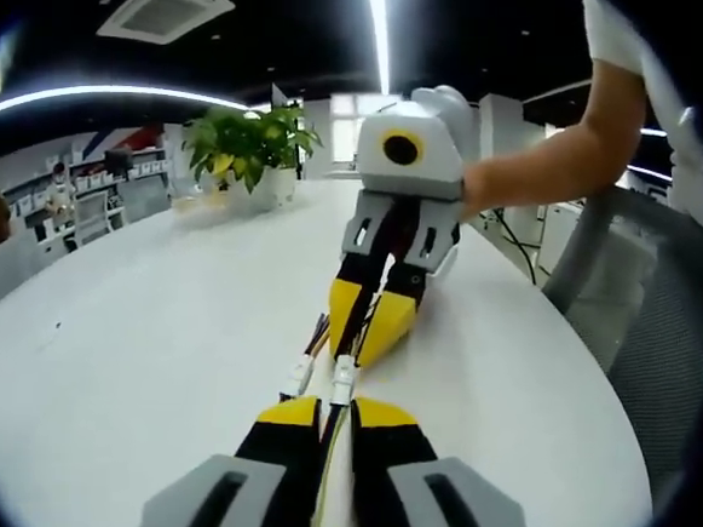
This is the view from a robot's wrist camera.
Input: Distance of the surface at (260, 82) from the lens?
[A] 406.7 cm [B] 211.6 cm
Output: A
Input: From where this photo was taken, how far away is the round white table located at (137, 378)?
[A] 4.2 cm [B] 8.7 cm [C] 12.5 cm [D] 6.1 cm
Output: C
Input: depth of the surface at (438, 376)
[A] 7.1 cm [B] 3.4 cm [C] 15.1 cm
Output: C
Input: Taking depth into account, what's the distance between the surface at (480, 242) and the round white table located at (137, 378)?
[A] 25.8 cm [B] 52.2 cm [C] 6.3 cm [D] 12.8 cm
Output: B
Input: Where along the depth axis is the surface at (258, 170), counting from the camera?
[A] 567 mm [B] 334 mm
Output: A
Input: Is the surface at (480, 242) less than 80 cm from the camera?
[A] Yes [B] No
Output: A
